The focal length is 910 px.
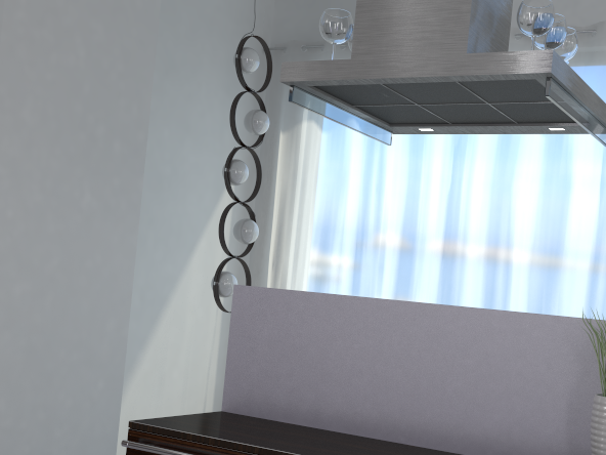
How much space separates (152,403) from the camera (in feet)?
19.6

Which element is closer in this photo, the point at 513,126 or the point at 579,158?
the point at 513,126

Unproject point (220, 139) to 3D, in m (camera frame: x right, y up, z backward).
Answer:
(-0.58, 0.61, -6.50)

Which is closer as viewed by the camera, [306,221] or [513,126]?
[513,126]

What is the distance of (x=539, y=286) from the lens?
18.3ft

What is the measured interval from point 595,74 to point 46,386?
145 inches

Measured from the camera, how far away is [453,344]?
2.75m

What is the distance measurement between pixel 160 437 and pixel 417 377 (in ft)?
2.64

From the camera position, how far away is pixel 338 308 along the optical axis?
2.97 metres

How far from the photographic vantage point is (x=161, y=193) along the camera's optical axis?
19.6ft

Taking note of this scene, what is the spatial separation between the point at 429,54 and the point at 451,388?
3.54 ft

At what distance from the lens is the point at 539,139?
5.67m

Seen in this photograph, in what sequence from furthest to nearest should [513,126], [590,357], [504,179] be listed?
[504,179] → [513,126] → [590,357]

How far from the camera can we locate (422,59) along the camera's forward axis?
9.80ft

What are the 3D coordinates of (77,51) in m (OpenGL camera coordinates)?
(-1.00, 0.78, -4.17)

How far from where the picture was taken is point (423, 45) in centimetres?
299

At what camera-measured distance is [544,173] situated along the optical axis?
5633 millimetres

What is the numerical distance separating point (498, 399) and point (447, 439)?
0.67 ft

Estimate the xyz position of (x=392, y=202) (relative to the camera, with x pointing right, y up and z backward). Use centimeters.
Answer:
(61, 17, -619)

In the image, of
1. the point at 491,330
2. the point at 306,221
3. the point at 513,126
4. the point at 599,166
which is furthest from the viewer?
the point at 306,221

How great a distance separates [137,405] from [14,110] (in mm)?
2574

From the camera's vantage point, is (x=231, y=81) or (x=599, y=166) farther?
(x=231, y=81)

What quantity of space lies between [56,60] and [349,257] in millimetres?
2781
